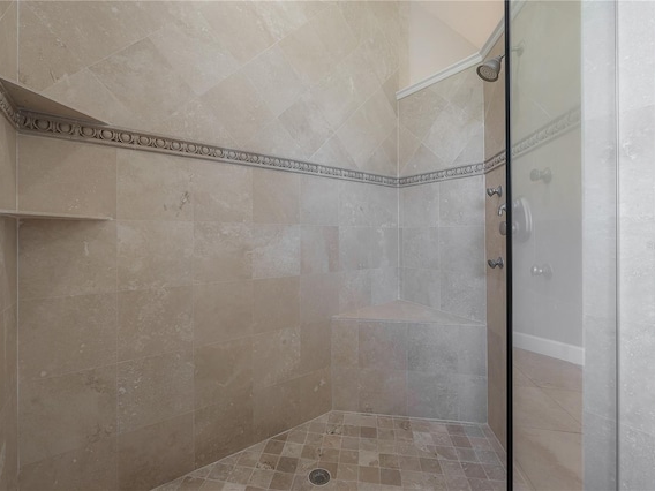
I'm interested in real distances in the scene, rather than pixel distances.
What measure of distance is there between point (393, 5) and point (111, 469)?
3294 millimetres

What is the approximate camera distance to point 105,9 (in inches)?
41.7

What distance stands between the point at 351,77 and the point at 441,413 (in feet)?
7.01

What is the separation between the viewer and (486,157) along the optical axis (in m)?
1.69

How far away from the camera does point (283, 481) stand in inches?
47.0

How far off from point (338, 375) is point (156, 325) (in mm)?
1059

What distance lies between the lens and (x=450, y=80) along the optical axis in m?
1.87

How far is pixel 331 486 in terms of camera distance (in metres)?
1.17

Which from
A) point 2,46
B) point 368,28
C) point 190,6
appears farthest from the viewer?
point 368,28

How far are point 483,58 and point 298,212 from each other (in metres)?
1.39

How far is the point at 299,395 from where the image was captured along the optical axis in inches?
62.1

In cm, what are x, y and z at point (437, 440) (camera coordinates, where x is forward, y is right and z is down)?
(146, 56, 99)

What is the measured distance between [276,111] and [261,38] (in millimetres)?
361

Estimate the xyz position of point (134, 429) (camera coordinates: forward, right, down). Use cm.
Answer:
(111, -77, 74)

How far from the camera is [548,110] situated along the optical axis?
805 mm

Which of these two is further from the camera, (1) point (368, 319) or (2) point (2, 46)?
(1) point (368, 319)

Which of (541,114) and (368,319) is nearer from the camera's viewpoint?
(541,114)

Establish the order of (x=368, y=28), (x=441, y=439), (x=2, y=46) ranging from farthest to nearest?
(x=368, y=28) → (x=441, y=439) → (x=2, y=46)

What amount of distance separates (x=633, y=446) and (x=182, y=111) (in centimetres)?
178

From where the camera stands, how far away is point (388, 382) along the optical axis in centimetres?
169

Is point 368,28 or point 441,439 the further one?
point 368,28

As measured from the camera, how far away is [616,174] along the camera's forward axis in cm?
68

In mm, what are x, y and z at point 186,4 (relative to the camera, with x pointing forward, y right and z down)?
(1230, -624, -1063)
